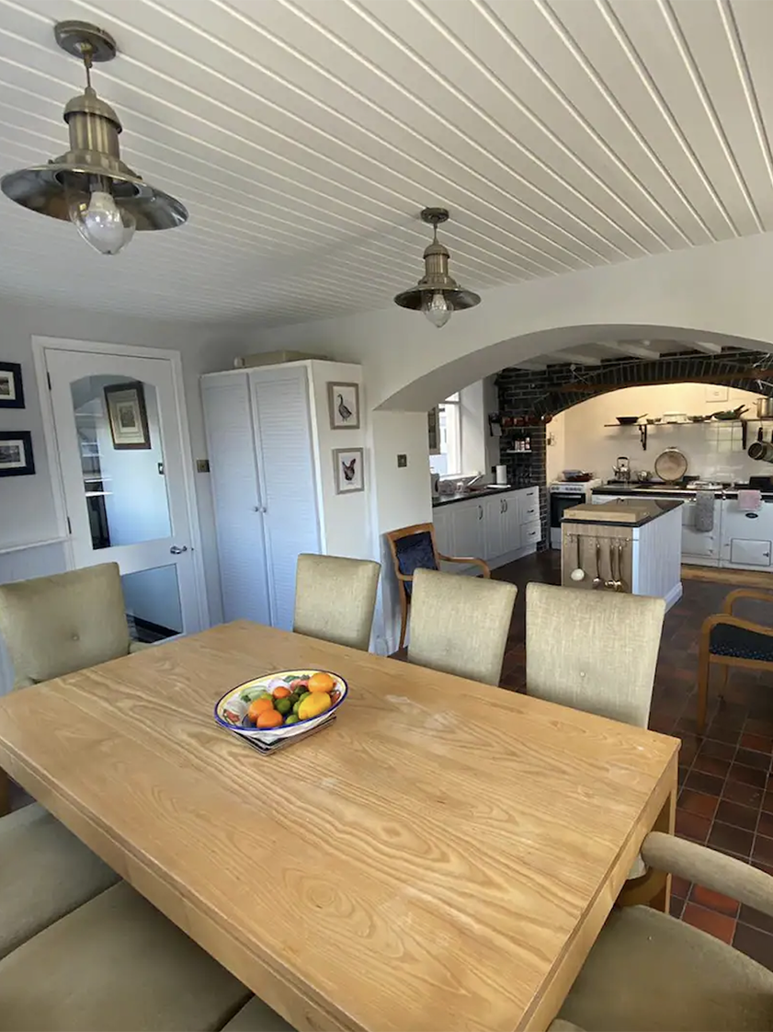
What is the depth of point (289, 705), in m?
1.46
